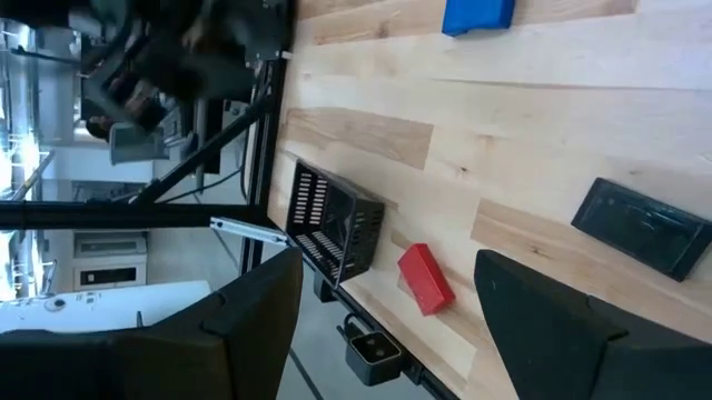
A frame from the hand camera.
Q: In the actual world, point <549, 129> is how far from the black rectangle near <644, 227>? (in m)
A: 0.094
Q: Distance of point <139, 243> relative to point <328, 135>? (in m)
A: 5.157
Q: Which is the more faraway one, point <663, 339> or the black rectangle near <644, 227>?
A: black rectangle near <644, 227>
Q: How far from point <537, 23> is point <663, 339>? (in m)
A: 0.280
Q: Along the optical axis, what's the offset from point <537, 23> to point <328, 135>? (in m)
A: 0.262
Q: how far away is point <326, 98> from the camera in this shot
(in m)
A: 0.543
Q: Taking depth into account, what's the distance between point <334, 365> and point <326, 98>? (in m)
A: 1.914
